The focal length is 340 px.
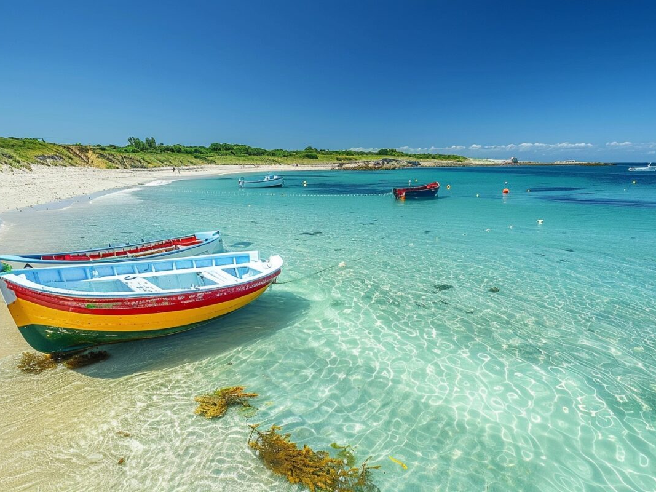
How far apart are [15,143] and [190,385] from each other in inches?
3230

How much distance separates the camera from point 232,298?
359 inches

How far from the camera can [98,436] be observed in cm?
586

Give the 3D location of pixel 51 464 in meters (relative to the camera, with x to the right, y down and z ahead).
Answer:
(-4.28, 3.39, 5.30)

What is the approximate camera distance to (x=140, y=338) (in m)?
8.35

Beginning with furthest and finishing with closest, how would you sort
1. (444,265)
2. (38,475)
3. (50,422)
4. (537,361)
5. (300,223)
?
(300,223), (444,265), (537,361), (50,422), (38,475)

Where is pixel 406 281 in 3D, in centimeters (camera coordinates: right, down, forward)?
(318, 144, 1359)

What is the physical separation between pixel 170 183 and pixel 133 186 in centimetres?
774

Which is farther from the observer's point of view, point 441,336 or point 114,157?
point 114,157

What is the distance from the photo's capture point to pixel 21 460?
17.5ft

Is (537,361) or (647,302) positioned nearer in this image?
(537,361)

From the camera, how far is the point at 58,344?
7.69 metres

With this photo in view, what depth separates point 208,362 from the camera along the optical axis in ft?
26.8

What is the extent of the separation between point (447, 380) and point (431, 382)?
1.27 ft

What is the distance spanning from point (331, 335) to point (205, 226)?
1761 cm

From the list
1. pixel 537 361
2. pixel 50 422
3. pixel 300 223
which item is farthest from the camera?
pixel 300 223

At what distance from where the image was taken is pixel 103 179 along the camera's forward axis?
183 ft

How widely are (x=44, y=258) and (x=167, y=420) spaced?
24.9 ft

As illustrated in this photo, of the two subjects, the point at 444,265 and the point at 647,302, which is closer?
the point at 647,302

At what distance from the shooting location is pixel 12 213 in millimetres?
24541

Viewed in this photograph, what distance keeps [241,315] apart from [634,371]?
1037 cm

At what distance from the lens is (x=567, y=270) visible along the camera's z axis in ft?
48.3

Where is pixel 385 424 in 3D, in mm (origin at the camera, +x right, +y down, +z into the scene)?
(1087, 3396, 6390)
